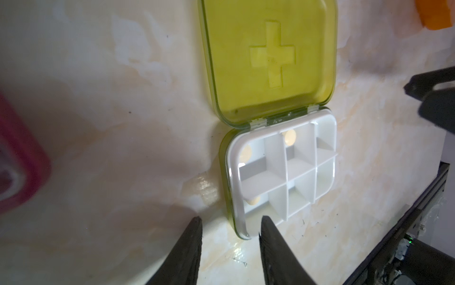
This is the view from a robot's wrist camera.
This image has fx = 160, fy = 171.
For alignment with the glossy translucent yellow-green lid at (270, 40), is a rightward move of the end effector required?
Yes
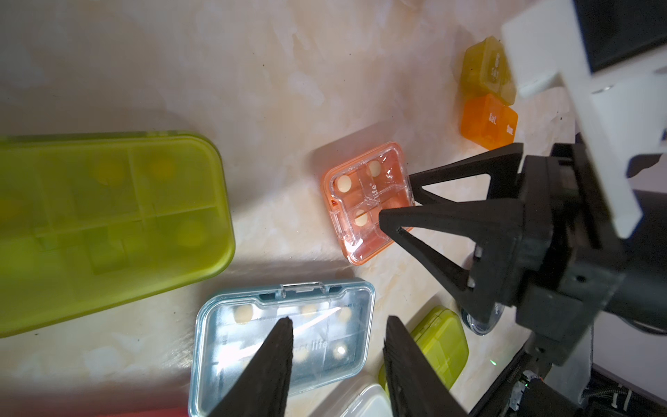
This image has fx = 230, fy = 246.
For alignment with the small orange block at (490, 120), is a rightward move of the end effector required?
Yes
